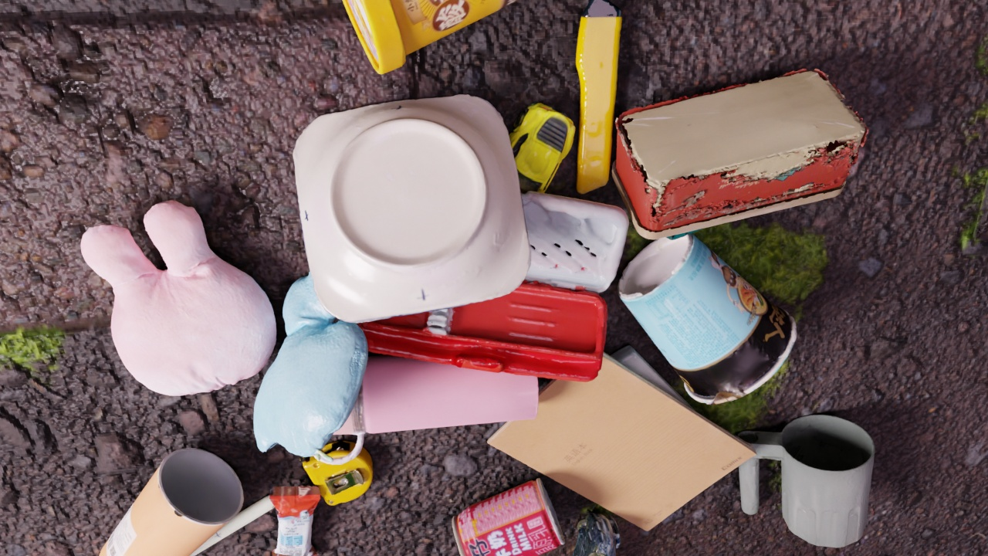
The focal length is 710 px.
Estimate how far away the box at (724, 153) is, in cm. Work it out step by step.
Edge pixels: (615, 184), (866, 126)
Physical span parallel to the image plane ≈ 19.4 cm
Apparent span = √((866 - 615)² + (184 - 126)²) = 258 px
Distance = focal length · physical span / apparent span = 710 · 19.4 / 258 = 53.4 cm
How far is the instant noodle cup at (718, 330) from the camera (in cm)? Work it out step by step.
Edge pixels: (638, 253), (767, 382)
Physical span parallel to the image plane ≈ 15.3 cm
Apparent span = √((767 - 638)² + (382 - 253)²) = 182 px
Distance = focal length · physical span / apparent span = 710 · 15.3 / 182 = 59.7 cm
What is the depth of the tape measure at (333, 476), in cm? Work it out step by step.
Edge pixels: (314, 485), (367, 450)
Physical span parallel to the image plane ≈ 5.8 cm
Apparent span = √((367 - 314)² + (485 - 450)²) = 64 px
Distance = focal length · physical span / apparent span = 710 · 5.8 / 64 = 64.3 cm
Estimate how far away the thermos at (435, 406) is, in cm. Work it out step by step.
Edge pixels: (334, 433), (539, 396)
Physical span parallel to the image plane ≈ 17.8 cm
Apparent span = √((539 - 334)² + (433 - 396)²) = 208 px
Distance = focal length · physical span / apparent span = 710 · 17.8 / 208 = 60.8 cm
